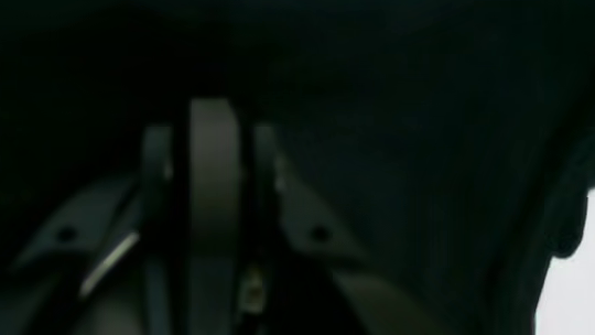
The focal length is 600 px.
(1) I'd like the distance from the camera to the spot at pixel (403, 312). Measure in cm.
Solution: 7.2 centimeters
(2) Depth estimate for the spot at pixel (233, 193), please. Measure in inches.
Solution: 3.8 inches
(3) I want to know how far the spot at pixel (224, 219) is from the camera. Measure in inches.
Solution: 3.7 inches
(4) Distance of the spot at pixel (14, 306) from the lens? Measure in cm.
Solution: 6.6 centimeters
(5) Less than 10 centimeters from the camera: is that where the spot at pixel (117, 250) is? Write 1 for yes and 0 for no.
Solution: 1
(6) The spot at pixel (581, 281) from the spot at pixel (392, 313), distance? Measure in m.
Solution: 0.196 meters
